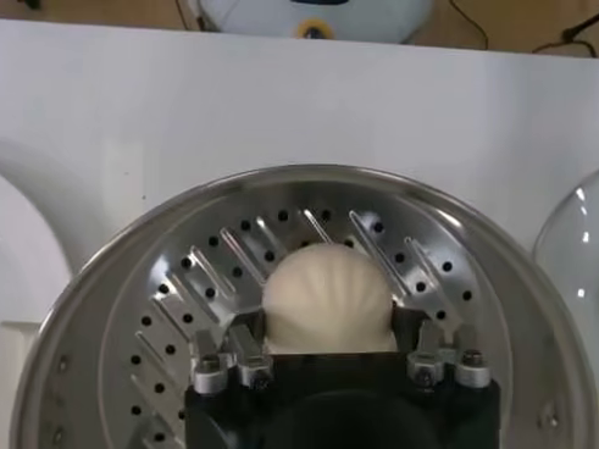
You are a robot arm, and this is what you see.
* **nearer to lens (the point at (22, 28) / the point at (545, 405)):** the point at (545, 405)
* **depth at the point at (48, 317):** 7.7 inches
* **farther of the point at (436, 255) and the point at (582, 31):** the point at (582, 31)
